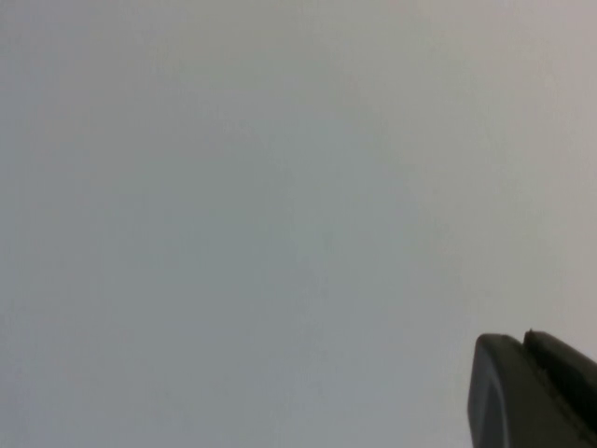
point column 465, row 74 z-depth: 352 millimeters
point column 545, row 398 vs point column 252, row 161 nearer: Point column 545, row 398
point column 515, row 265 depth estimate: 358 millimeters
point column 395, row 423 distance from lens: 363 millimeters
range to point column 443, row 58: 352 millimeters
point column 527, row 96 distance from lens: 353 millimeters
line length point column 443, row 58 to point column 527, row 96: 57 millimeters
